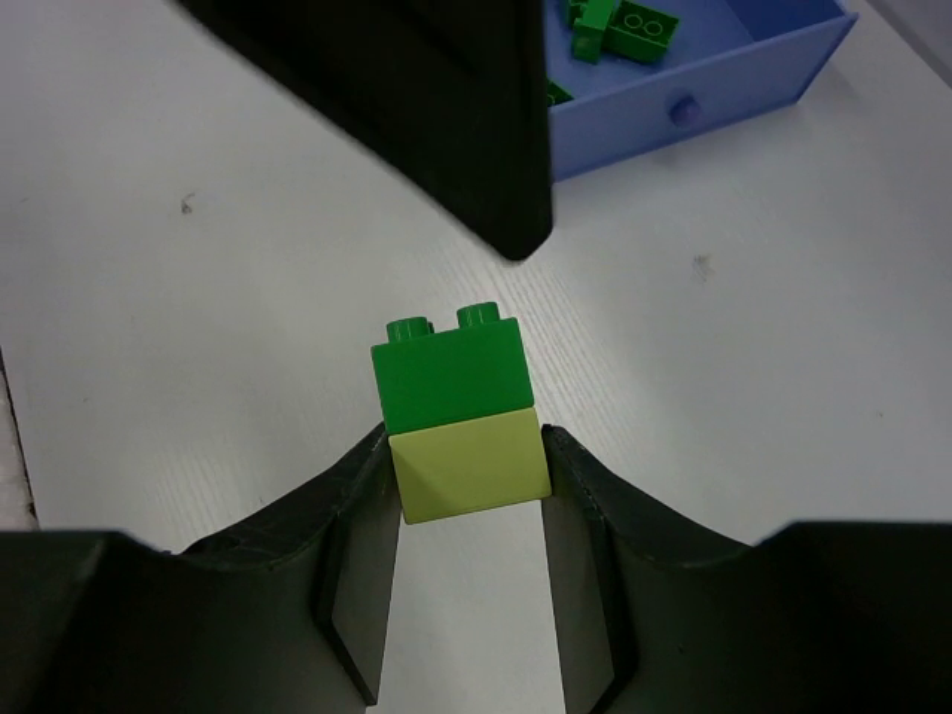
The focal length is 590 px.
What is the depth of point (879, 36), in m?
0.460
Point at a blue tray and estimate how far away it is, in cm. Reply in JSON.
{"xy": [745, 58], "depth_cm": 36.2}
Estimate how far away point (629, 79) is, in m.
0.438
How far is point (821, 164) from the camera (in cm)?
41.7
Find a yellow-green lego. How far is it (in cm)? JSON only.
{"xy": [478, 464], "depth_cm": 12.2}
